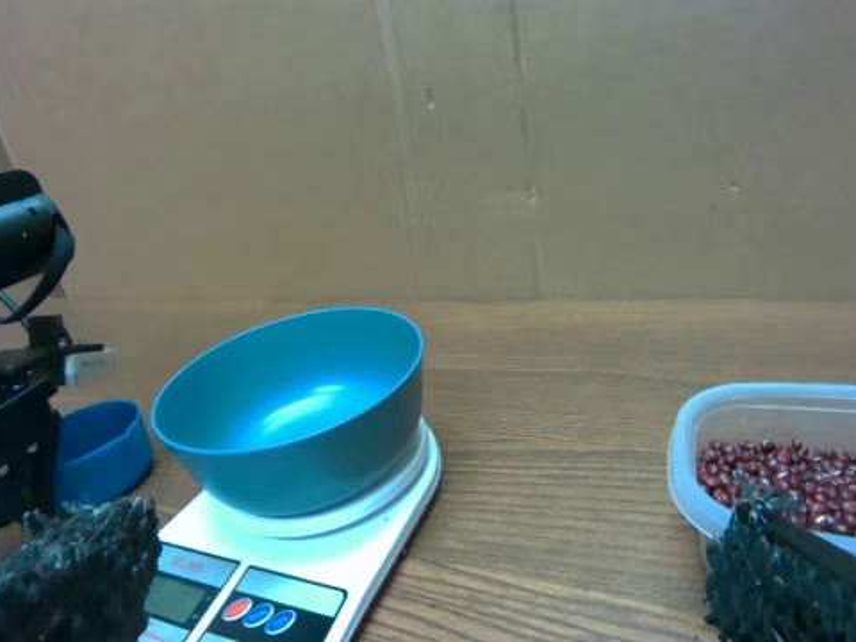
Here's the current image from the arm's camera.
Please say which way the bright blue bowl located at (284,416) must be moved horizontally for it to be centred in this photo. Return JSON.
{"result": "right"}
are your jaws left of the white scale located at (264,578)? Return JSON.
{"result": false}
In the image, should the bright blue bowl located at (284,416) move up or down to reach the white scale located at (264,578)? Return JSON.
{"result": "down"}
